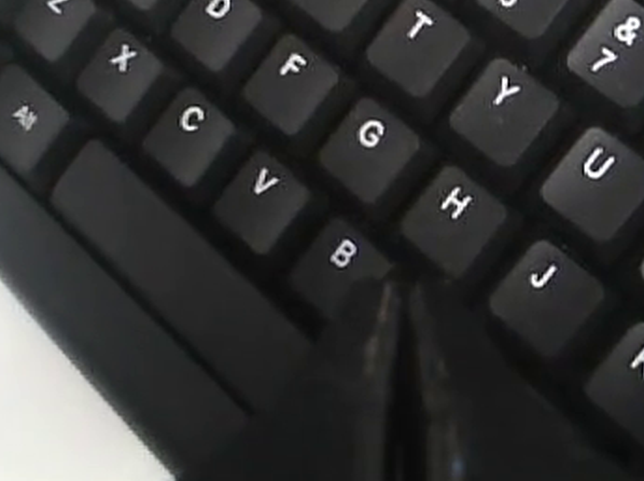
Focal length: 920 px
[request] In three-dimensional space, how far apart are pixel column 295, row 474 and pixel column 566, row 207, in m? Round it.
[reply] about 0.08m
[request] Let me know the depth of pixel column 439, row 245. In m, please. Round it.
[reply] about 0.15m
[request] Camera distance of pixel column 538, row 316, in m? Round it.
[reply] about 0.14m
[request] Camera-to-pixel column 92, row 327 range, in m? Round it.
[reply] about 0.18m
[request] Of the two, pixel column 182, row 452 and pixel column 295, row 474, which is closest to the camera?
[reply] pixel column 295, row 474
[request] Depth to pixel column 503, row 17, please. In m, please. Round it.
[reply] about 0.15m
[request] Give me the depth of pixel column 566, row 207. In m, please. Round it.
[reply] about 0.14m
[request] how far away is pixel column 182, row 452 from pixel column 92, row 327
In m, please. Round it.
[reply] about 0.03m
